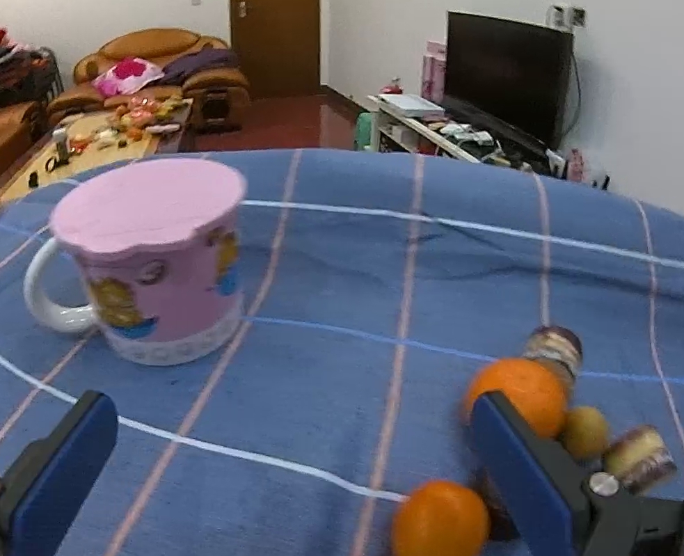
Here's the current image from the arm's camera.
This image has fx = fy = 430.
Q: closer one? the point at (270, 108) / the point at (186, 47)
Return JSON.
A: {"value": "point at (186, 47)"}
Q: closer one? the point at (456, 242) / the point at (259, 131)
Return JSON.
A: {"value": "point at (456, 242)"}
Q: closer one? the point at (51, 24) / the point at (521, 213)
Return JSON.
A: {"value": "point at (521, 213)"}
Q: Please report the distance between the lens and the point at (106, 13). (in m) Return JSON.
A: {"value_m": 2.9}
Q: Can you estimate how far the point at (106, 13) is from the point at (51, 24), in m? Return JSON.
A: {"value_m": 0.6}
Q: In three-dimensional space, how far apart are the point at (259, 131) and the point at (456, 242), in m? Return JSON.
A: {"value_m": 3.1}
